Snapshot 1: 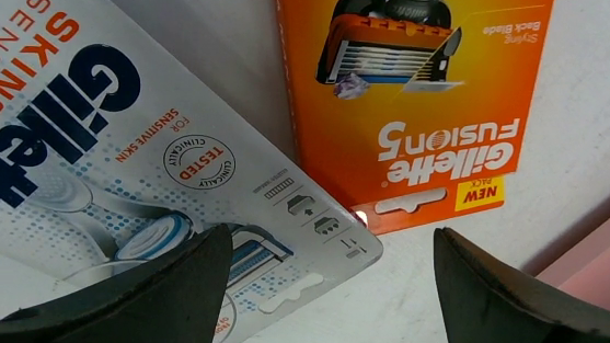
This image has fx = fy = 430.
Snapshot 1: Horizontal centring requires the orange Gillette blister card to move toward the left.
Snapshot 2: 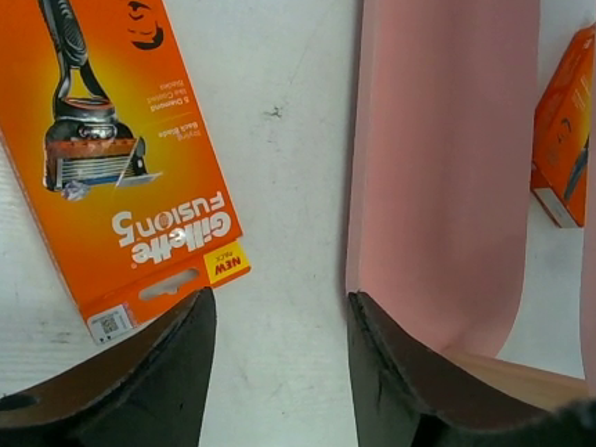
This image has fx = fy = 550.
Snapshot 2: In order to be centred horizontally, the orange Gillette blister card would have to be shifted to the right.
